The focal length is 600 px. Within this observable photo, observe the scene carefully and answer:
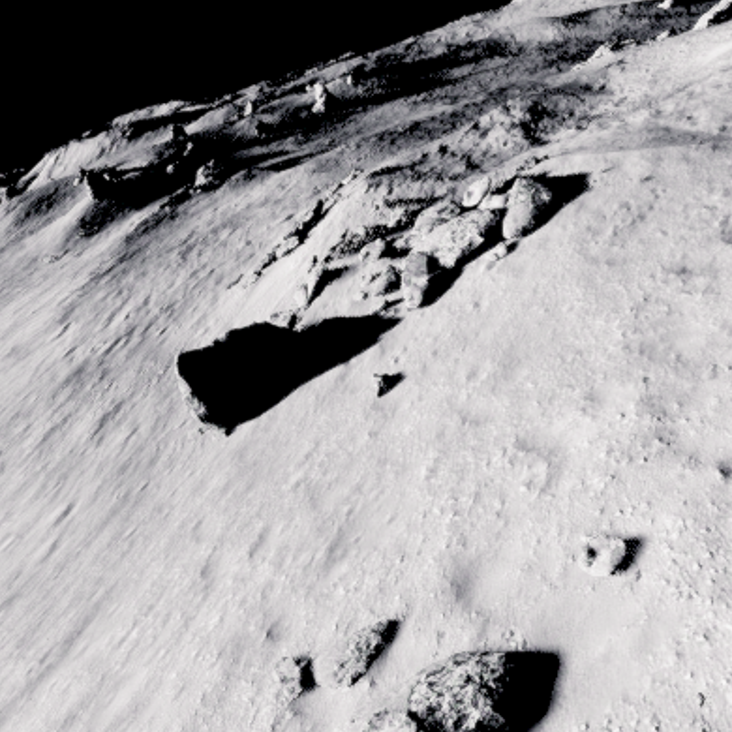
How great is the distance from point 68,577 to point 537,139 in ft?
67.6

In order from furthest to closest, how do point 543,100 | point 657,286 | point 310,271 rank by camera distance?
point 543,100
point 310,271
point 657,286

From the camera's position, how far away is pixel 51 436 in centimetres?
2459

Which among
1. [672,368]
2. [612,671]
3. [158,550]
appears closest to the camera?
[612,671]

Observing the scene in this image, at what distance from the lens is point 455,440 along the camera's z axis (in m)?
9.68

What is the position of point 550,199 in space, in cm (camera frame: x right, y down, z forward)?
(438, -396, 1362)

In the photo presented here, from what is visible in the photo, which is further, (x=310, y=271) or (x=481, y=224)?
(x=310, y=271)

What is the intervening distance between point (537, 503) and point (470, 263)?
831 cm

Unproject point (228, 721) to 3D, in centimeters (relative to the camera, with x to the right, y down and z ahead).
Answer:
(-158, 408, 764)

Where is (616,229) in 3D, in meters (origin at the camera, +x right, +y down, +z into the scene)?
(5.10, -2.79, 11.70)

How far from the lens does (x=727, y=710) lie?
444 centimetres

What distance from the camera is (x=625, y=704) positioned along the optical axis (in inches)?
194

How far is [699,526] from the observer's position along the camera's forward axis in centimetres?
574

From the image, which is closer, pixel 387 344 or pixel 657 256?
pixel 657 256

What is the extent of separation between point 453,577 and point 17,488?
19.7 meters

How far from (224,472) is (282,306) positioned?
24.1 ft

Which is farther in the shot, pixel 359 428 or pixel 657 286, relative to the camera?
pixel 359 428

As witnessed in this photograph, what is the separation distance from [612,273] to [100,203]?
66.6 metres

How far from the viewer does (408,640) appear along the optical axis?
6930mm

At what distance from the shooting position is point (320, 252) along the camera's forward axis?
842 inches

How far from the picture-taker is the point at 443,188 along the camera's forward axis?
19987 mm

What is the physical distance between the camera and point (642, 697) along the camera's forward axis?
489cm

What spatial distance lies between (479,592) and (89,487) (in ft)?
49.6
